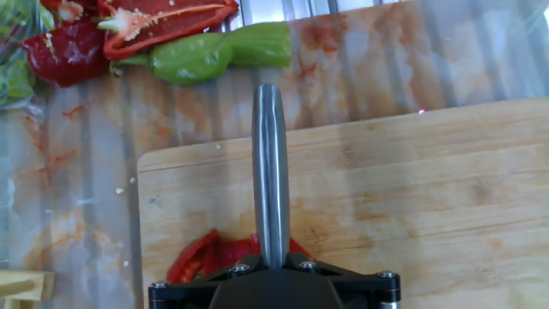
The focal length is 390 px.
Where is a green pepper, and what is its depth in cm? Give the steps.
Location: (190, 60)
Edges: (114, 74), (291, 41)
Size in the image = √((291 - 114)² + (74 - 41)²) = 180 px
True size ≈ 15.2 cm
Distance = focal length × true size / size in the image = 390 × 15.2 / 180 = 32.9 cm
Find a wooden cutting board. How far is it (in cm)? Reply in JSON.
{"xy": [420, 187], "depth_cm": 30.2}
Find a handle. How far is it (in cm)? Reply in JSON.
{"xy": [271, 196], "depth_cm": 15.9}
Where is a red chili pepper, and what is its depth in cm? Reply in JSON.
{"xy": [67, 61], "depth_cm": 33.0}
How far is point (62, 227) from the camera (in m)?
0.341
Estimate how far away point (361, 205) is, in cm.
30.4
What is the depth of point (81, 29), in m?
0.334
